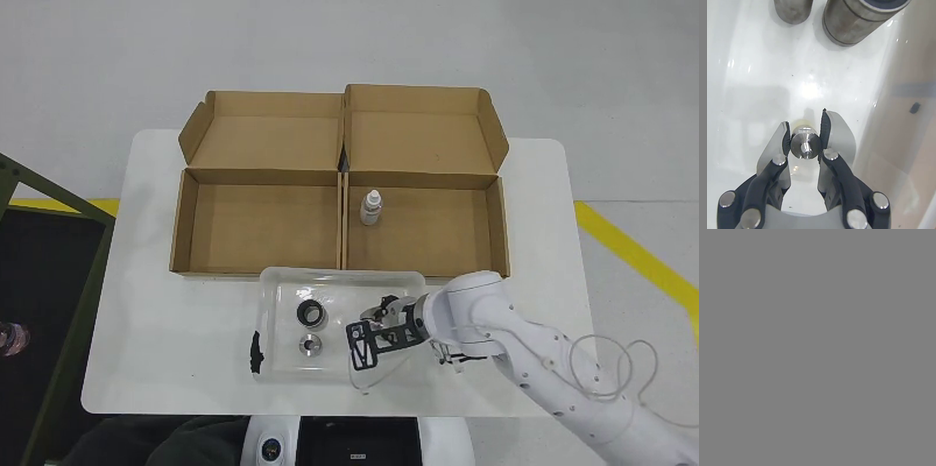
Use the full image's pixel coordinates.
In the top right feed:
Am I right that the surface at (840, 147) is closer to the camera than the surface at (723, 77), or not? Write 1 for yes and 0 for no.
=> 1
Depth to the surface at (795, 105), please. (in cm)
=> Approximately 16 centimeters
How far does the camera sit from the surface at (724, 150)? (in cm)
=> Approximately 16 centimeters
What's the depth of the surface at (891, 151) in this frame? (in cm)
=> Approximately 14 centimeters
